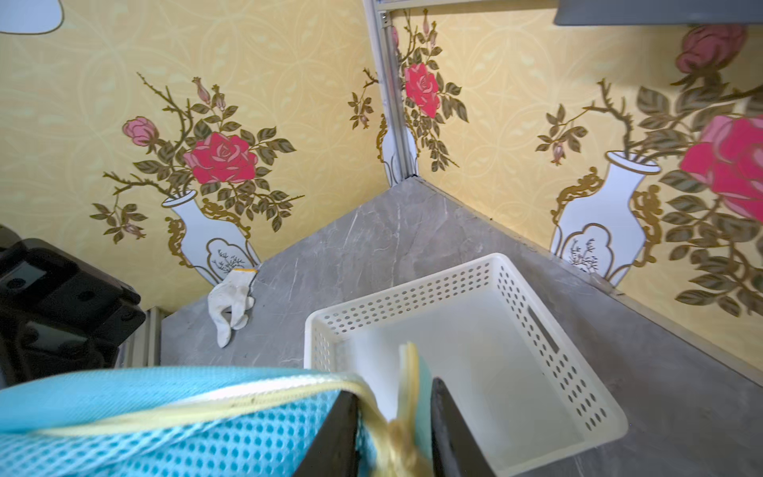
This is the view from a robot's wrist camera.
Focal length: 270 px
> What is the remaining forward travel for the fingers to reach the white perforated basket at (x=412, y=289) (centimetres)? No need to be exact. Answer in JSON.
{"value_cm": 31}
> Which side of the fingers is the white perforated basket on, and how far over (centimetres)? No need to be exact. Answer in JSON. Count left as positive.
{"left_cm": -4}
